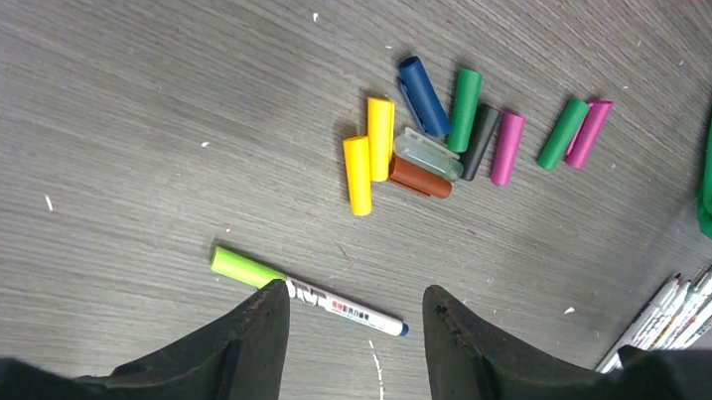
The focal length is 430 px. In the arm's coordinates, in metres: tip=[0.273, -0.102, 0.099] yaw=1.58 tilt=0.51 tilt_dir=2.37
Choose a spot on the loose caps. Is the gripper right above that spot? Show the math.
Loose caps: pixel (424, 148)
Where the gripper would land: (294, 197)
Gap right in the image ≈ 0.067 m
Gap up in the image ≈ 0.021 m
Image right, in the arm's axes = (cos(yaw), sin(yaw)) = (cos(1.58), sin(1.58)) = (-0.009, 1.000)
Image up, in the arm's axes = (-sin(yaw), cos(yaw)) = (-1.000, -0.009)
Move = gap right · image right + gap up · image up = 0.067 · (-0.009, 1.000) + 0.021 · (-1.000, -0.009) = (-0.022, 0.067) m
New position = tip + move = (0.273, -0.102) + (-0.022, 0.067) = (0.251, -0.035) m
Length of the move = √((-0.022)² + 0.067²) = 0.071 m
Lined up (within 0.02 m)? 0.071 ≥ 0.02, so no
